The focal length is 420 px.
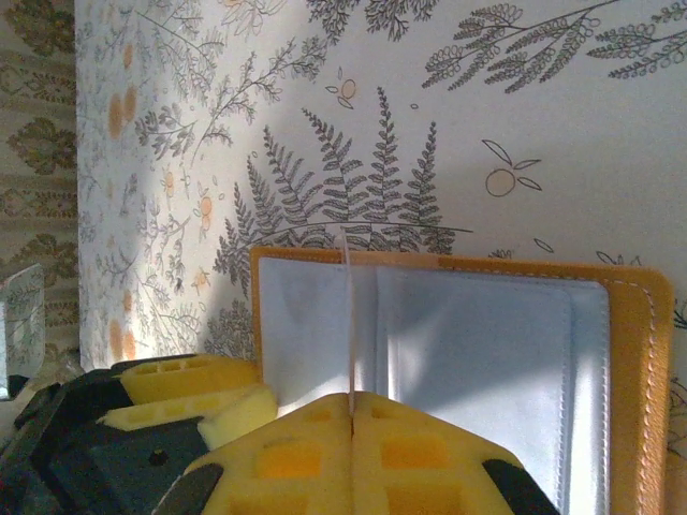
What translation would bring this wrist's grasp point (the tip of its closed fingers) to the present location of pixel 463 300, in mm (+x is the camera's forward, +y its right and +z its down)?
(24, 31, -23)

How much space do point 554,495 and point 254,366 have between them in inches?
5.64

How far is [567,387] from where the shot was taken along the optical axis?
0.323ft

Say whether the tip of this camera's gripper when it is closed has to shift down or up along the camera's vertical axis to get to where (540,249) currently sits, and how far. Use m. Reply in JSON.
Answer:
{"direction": "up", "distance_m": 0.038}

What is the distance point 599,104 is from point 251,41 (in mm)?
167

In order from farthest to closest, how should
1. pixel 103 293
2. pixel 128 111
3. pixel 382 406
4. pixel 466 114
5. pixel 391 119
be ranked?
pixel 103 293 > pixel 128 111 > pixel 391 119 > pixel 466 114 > pixel 382 406

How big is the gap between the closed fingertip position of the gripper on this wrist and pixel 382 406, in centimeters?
1.4

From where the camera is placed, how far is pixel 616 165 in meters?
0.10

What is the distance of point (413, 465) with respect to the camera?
72mm

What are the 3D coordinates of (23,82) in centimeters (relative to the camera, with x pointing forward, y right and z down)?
(48.8, -38.1, -20.6)

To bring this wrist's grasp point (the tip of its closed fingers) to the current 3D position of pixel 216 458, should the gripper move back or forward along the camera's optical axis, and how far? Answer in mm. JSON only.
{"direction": "back", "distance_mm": 28}

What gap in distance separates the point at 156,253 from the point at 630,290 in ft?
0.97

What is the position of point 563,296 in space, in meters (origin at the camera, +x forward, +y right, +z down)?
(0.098, 0.051, 0.009)

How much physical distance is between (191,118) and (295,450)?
23.7 centimetres

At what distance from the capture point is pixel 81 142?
45.4cm

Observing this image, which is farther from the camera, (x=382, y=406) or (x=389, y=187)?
(x=389, y=187)

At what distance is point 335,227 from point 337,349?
0.155 feet

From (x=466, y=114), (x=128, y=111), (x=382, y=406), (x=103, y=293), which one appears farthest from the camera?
(x=103, y=293)

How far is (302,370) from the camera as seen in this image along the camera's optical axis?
16.9 centimetres

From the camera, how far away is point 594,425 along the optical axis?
0.10 m

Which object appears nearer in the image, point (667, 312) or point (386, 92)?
point (667, 312)

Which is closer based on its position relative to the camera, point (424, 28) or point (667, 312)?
point (667, 312)

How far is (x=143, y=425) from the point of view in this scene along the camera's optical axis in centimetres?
14.8

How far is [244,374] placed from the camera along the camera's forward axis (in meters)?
0.20

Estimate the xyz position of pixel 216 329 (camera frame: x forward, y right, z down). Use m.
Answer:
(0.244, -0.076, 0.042)

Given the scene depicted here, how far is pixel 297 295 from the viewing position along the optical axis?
0.545 ft

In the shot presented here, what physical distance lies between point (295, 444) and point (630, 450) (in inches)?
2.91
